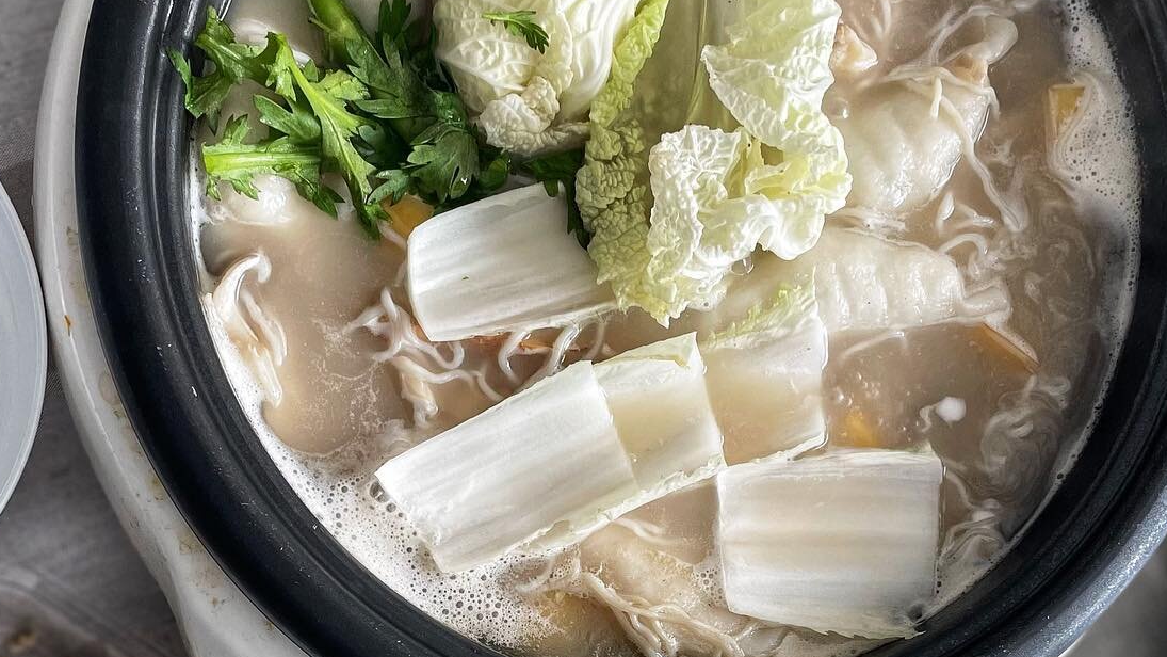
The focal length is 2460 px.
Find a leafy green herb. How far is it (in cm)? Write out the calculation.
Pixel: (338, 112)
Endpoints: (177, 69), (503, 155)
Span in the image = √((503 - 177)² + (155 - 69)²) = 337 px
Physical span ≈ 9.1 cm
Depth = focal length × physical span / span in the image = 2460 × 9.1 / 337 = 66.4 cm
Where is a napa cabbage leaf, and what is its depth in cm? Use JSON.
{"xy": [717, 112], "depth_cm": 66.9}
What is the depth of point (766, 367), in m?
0.68
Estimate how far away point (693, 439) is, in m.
0.67
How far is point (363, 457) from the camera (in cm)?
66.7
